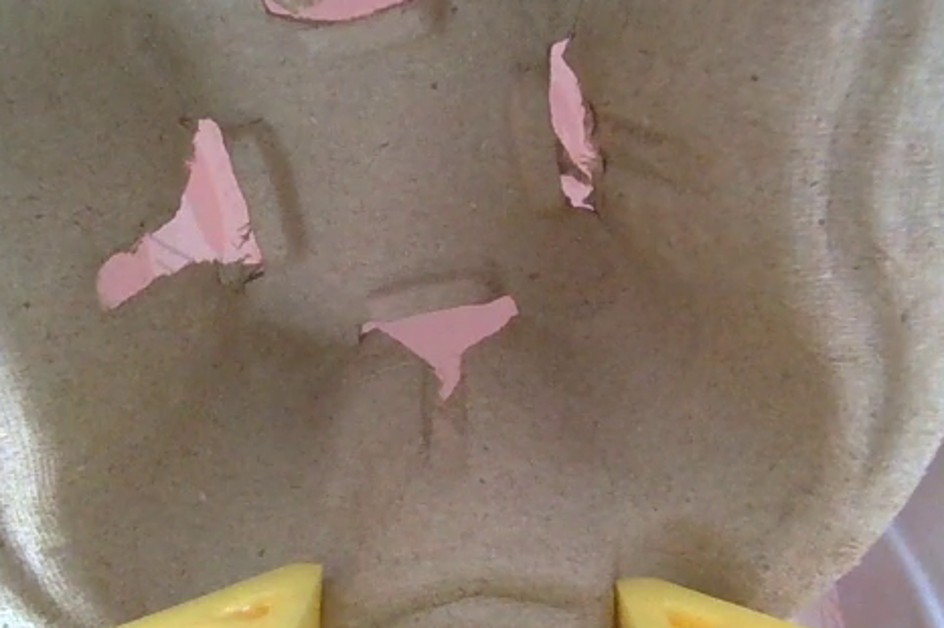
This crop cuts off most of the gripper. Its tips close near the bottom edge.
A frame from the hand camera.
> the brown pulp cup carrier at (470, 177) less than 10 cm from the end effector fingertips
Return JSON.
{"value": true}
